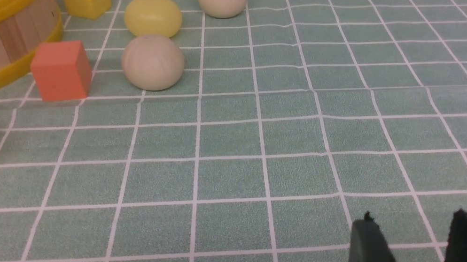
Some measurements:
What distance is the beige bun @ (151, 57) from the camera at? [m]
0.346 meters
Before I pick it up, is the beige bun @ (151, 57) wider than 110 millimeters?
nope
